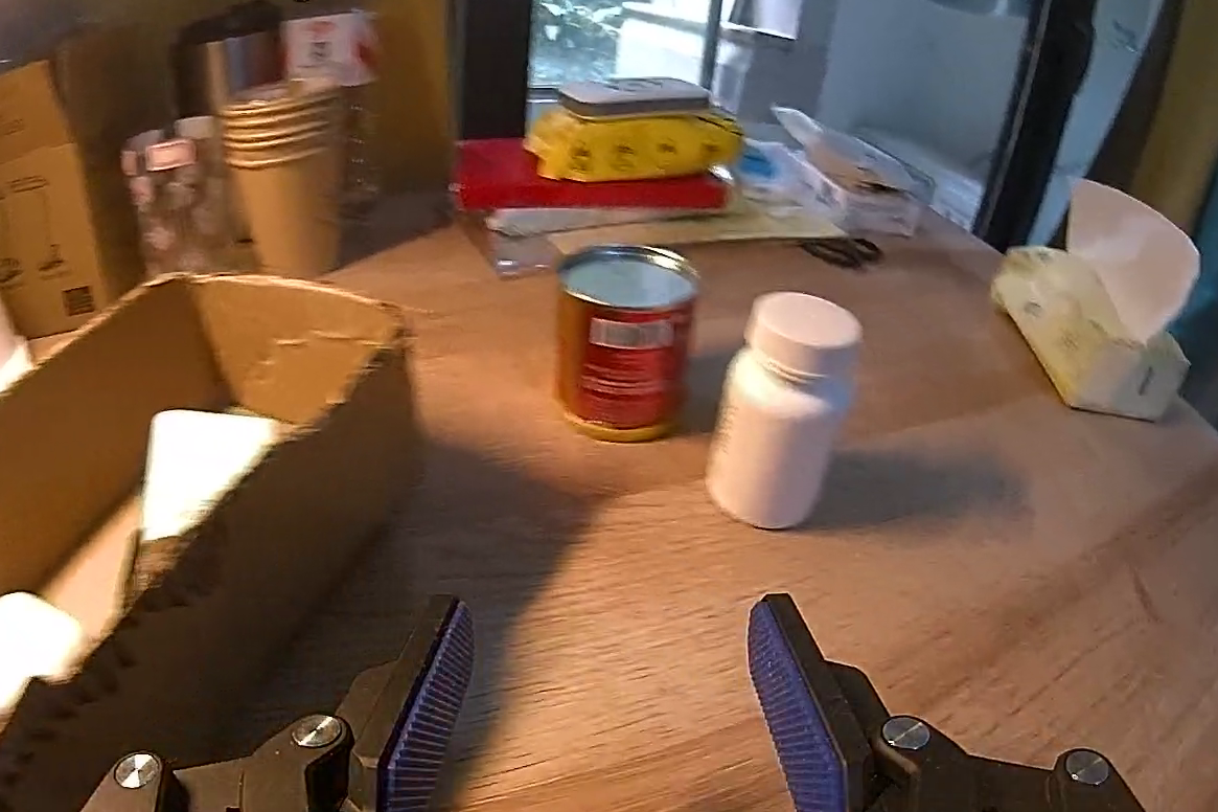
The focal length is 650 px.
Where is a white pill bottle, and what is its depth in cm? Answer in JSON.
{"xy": [786, 408], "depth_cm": 19.5}
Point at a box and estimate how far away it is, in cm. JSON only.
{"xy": [96, 425], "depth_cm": 19.0}
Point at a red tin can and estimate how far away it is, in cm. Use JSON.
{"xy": [622, 342], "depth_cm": 23.1}
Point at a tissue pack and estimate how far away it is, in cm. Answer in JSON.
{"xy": [1098, 337], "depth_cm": 27.9}
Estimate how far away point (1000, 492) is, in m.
0.248
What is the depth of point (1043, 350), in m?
0.320
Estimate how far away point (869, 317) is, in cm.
35.6
